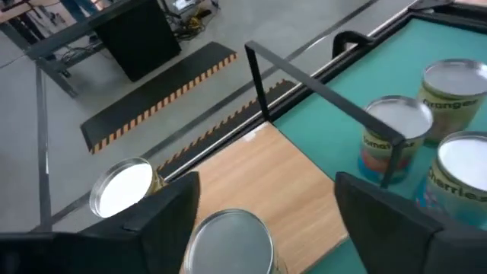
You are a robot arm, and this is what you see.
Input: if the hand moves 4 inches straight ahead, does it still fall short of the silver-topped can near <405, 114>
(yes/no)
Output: yes
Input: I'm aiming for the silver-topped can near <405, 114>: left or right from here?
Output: right
